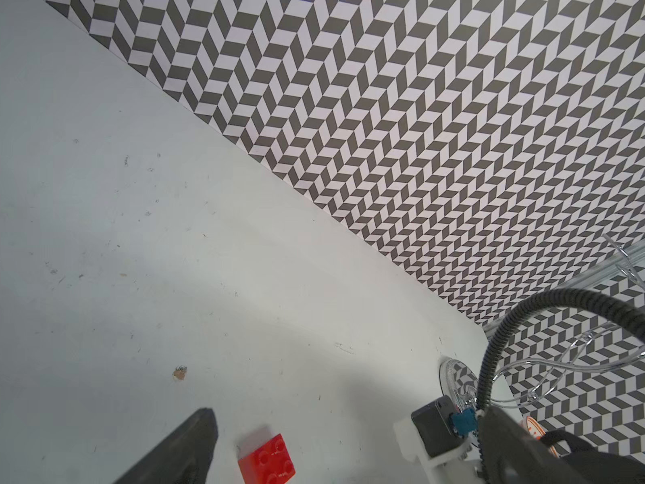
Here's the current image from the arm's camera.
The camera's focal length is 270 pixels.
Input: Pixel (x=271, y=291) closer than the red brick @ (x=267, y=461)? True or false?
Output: False.
